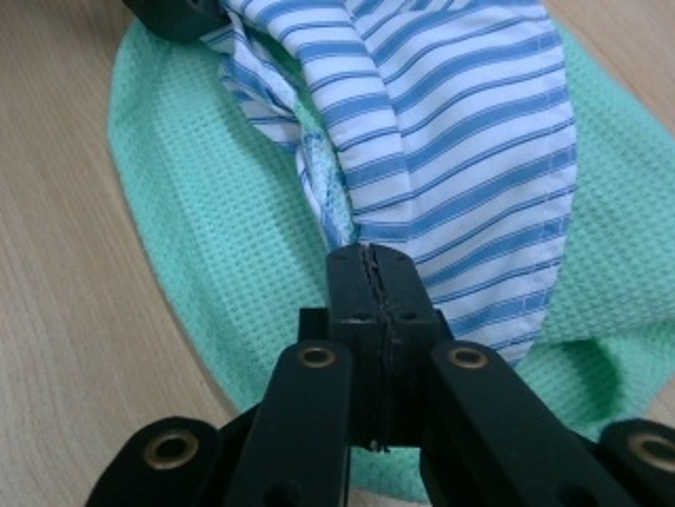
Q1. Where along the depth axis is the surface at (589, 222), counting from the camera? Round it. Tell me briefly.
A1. In this image, the depth of the surface at (589, 222) is roughly 13cm.

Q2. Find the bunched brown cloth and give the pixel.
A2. I can't find the bunched brown cloth in this picture.

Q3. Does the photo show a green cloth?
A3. Yes.

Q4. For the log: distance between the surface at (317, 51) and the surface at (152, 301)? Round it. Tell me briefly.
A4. As the crow flies, the surface at (317, 51) to the surface at (152, 301) is 8cm.

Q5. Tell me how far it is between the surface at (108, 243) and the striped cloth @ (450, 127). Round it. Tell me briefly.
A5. The real-world distance between the surface at (108, 243) and the striped cloth @ (450, 127) is approximately 10cm.

